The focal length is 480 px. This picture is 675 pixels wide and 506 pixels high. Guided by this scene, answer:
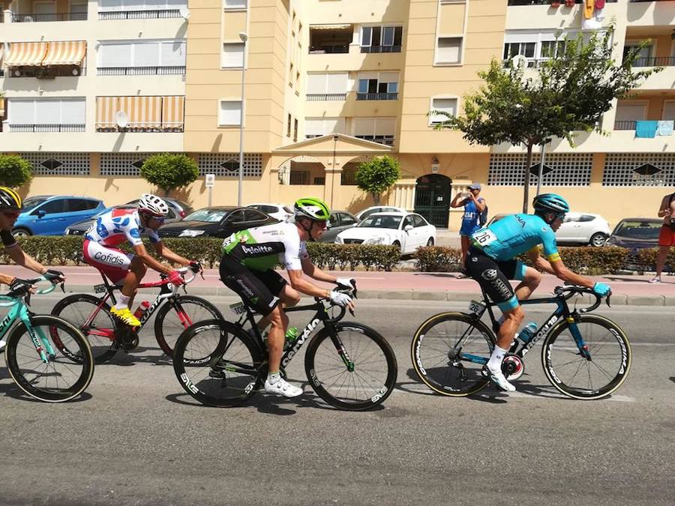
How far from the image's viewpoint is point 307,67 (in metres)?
34.8

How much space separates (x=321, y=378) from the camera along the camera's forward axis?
4277mm

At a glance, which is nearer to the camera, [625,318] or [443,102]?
[625,318]

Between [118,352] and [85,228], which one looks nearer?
[118,352]

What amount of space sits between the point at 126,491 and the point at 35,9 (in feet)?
125

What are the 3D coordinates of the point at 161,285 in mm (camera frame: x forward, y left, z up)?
(5184, 1884, -345)

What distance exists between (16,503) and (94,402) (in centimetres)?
148

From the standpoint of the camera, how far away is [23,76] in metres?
30.2

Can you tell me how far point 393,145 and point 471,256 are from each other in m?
27.9

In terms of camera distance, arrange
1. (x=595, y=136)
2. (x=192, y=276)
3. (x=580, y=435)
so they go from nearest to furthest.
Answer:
1. (x=580, y=435)
2. (x=192, y=276)
3. (x=595, y=136)

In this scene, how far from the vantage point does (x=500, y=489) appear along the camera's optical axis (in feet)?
9.96

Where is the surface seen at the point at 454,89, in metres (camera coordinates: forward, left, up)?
(27.81, -6.75, 9.40)

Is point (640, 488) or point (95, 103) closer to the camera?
point (640, 488)

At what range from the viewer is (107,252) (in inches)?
207

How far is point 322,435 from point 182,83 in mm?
29706

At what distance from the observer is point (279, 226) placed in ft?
13.1

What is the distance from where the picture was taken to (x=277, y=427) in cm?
386

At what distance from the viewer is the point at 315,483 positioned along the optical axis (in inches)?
121

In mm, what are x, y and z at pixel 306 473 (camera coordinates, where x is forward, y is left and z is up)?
(3188, 205, -1453)

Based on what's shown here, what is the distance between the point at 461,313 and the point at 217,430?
245 centimetres

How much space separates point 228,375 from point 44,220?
15522 mm

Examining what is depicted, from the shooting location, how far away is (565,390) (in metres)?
4.57

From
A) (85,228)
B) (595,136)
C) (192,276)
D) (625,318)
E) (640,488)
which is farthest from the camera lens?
(595,136)
